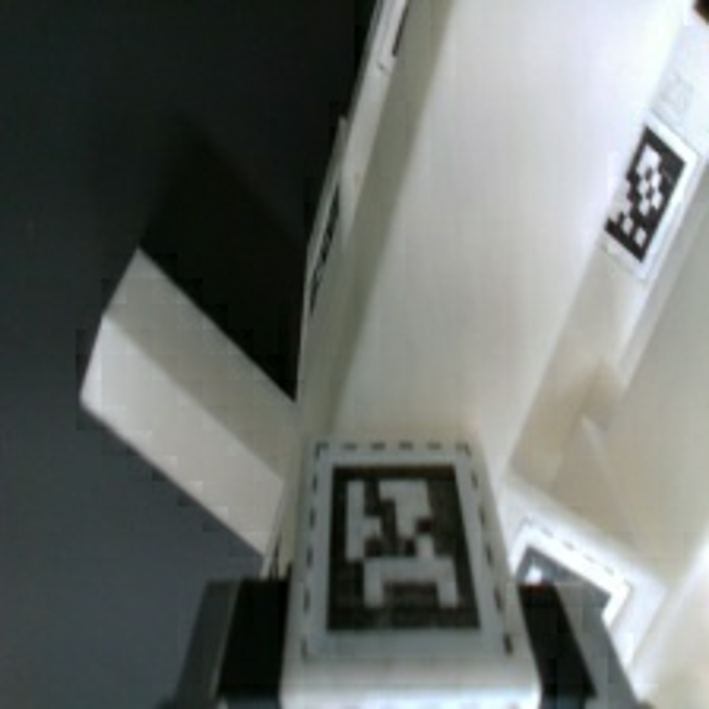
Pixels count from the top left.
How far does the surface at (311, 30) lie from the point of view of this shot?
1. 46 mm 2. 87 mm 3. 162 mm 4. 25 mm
3. 162 mm
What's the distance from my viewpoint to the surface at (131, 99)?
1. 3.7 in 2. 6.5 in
2. 6.5 in
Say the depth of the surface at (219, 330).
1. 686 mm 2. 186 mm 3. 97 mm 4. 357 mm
2. 186 mm
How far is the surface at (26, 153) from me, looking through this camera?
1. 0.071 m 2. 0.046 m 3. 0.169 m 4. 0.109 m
3. 0.169 m
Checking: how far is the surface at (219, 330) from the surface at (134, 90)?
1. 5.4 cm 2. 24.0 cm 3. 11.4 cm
1. 5.4 cm
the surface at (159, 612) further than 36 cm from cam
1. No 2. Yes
1. No
